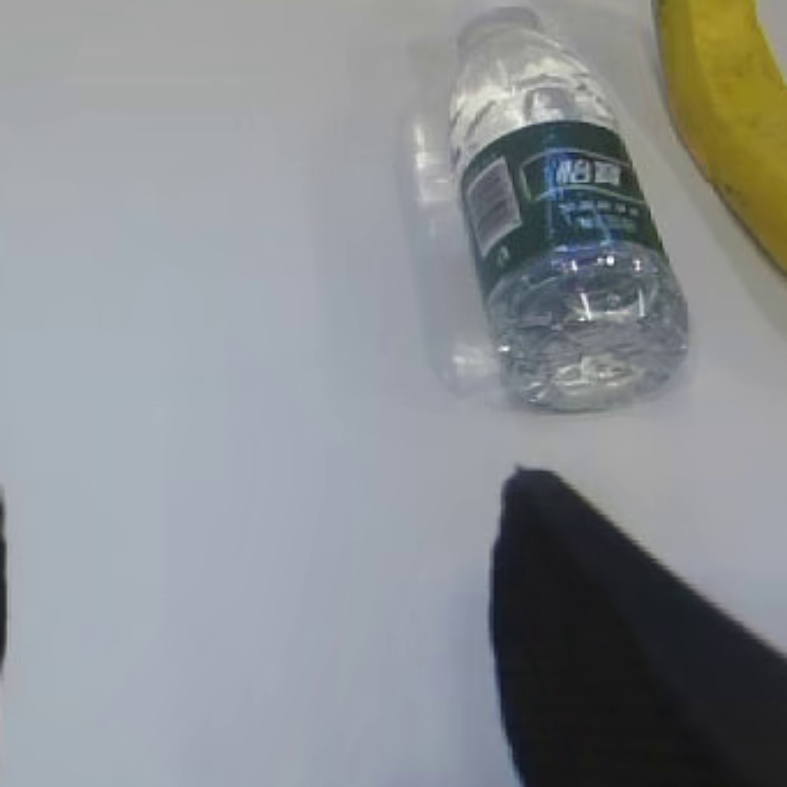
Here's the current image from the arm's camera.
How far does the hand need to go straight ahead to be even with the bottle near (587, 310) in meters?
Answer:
0.216 meters
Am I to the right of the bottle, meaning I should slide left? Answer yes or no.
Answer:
No
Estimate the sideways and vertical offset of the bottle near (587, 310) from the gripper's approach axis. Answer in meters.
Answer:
0.106 meters to the right, 0.067 meters down
